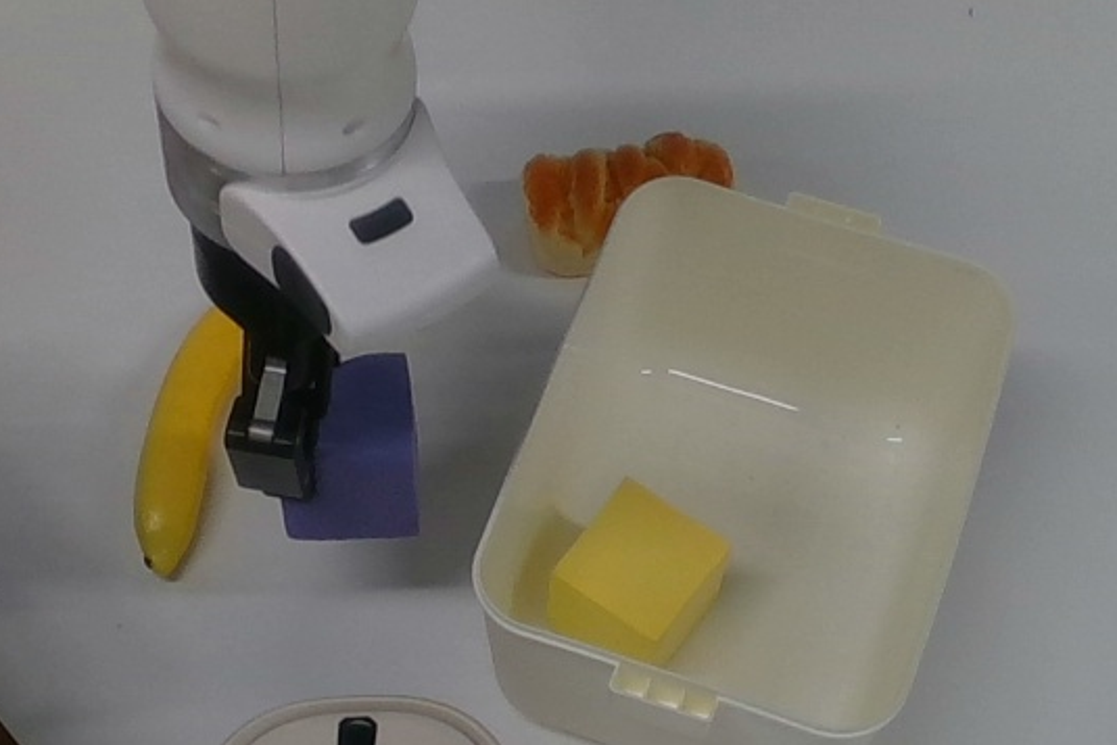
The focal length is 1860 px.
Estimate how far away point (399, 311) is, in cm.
61.4
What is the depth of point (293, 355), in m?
0.703
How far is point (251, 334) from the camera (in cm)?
69.5
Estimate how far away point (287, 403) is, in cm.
75.1
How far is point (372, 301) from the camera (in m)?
0.611
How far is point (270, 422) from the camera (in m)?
0.707
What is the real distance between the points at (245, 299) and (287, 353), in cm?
3.1
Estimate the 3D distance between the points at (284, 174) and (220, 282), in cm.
8.6
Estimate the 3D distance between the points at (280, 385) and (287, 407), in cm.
3.9
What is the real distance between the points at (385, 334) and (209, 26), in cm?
11.6
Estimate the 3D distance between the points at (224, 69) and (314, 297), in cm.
8.0
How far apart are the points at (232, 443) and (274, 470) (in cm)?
2.7
